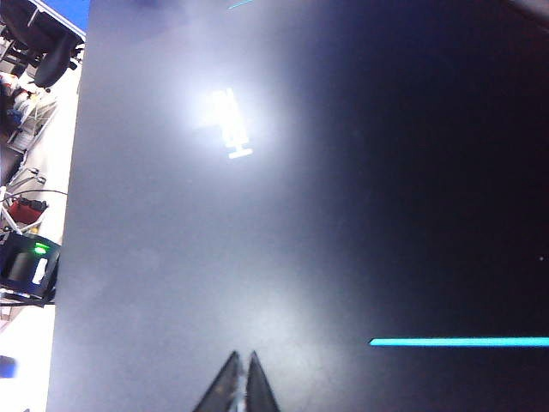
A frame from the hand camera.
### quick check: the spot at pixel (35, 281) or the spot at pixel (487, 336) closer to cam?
The spot at pixel (487, 336).

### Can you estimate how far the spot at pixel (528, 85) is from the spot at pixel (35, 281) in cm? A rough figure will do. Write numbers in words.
Fifty-one centimetres.

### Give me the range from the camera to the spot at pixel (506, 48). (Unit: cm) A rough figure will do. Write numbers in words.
Twenty-two centimetres.

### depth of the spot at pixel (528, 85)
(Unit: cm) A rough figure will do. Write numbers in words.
Twenty centimetres.

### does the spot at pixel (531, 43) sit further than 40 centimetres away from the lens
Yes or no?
No.

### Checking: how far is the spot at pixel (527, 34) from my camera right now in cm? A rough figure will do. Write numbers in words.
Twenty-two centimetres.

